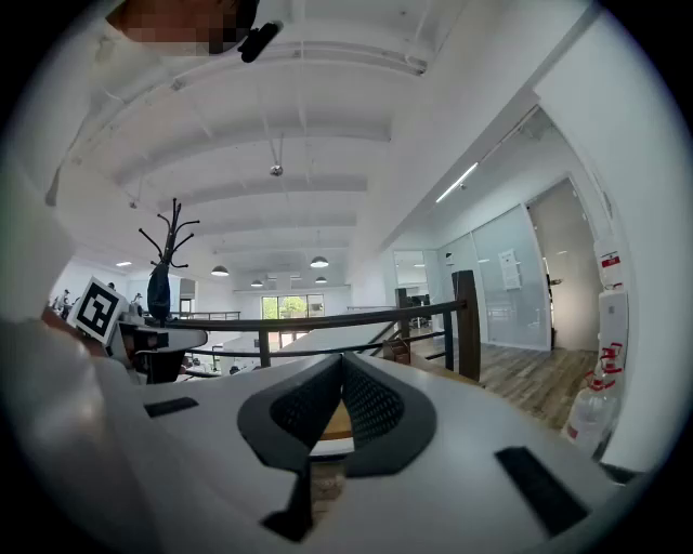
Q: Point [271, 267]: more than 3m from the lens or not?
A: yes
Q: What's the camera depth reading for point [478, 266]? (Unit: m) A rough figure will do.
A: The depth is 2.9m.
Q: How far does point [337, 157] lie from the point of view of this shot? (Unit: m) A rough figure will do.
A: Its depth is about 2.7m.
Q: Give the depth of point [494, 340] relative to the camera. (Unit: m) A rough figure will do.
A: It's 2.5m away.
